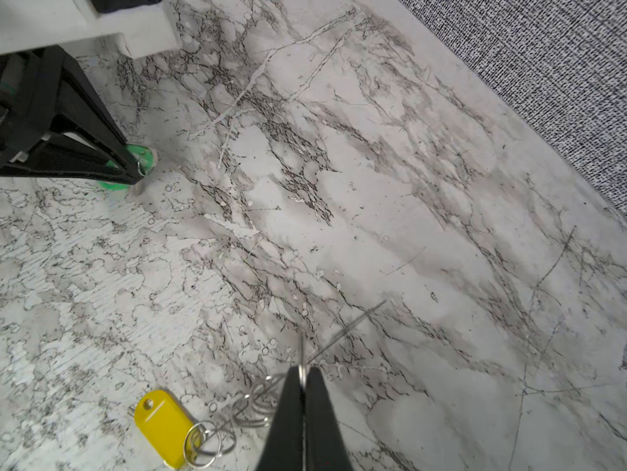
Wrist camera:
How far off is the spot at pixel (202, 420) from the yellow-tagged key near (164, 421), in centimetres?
2.3 centimetres or so.
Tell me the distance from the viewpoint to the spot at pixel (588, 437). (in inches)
Estimated at 10.2 inches.
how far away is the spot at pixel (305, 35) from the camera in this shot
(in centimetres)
Approximately 35.7 centimetres.
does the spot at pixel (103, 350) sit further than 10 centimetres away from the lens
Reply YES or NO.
YES
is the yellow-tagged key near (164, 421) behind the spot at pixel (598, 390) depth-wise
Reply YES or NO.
NO
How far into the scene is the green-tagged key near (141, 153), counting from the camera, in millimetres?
Depth: 209 millimetres.
